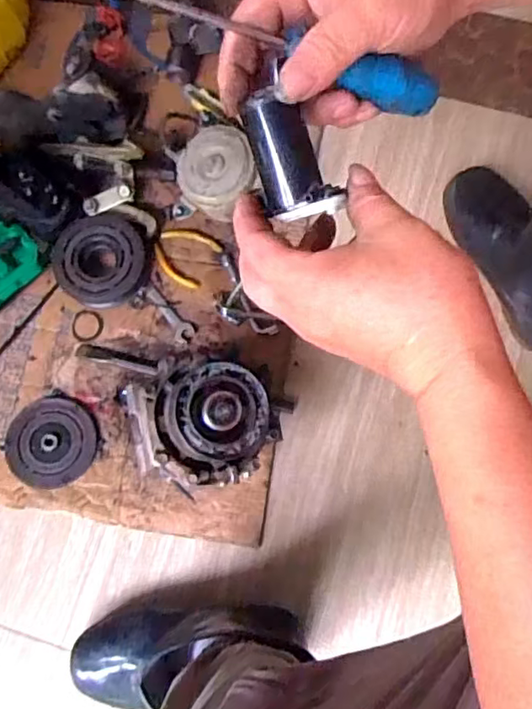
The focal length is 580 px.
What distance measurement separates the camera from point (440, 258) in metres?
0.245

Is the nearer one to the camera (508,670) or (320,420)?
(508,670)

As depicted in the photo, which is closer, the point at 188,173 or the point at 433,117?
the point at 188,173

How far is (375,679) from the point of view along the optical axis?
0.909 ft

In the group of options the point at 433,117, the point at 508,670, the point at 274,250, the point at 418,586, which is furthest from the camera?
the point at 433,117

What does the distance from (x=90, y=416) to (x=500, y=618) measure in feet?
1.927

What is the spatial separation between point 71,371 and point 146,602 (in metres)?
0.287

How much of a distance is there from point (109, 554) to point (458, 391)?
0.562m

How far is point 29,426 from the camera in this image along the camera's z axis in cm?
68.9

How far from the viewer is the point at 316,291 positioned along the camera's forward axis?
25.8 centimetres

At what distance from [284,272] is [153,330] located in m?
0.481

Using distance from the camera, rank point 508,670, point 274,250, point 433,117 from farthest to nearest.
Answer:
point 433,117
point 274,250
point 508,670

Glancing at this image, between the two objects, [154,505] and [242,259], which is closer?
[242,259]

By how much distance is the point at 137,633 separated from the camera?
62.9 centimetres

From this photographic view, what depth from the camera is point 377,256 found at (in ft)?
0.825

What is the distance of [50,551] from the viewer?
0.690 m

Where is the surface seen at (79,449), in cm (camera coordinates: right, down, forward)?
(-22.5, 11.4, 69.6)

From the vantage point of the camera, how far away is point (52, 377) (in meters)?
0.716

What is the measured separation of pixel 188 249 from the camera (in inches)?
29.29

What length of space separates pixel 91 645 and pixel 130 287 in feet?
1.325

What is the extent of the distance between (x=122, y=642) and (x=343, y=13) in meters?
0.618

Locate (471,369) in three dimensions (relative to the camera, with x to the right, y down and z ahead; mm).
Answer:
(83, 6, 234)

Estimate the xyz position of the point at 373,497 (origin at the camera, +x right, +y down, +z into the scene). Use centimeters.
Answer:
(12.6, 16.7, 68.1)
